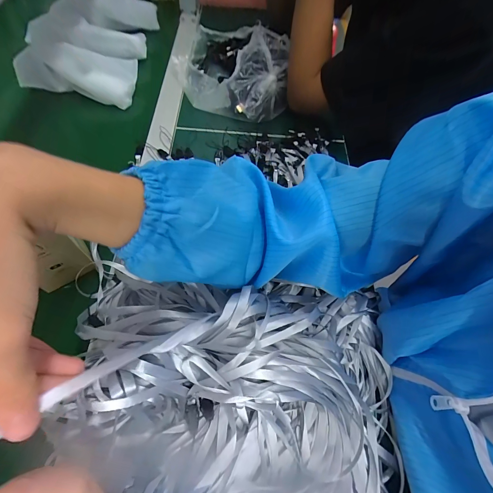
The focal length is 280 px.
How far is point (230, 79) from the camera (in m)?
0.453
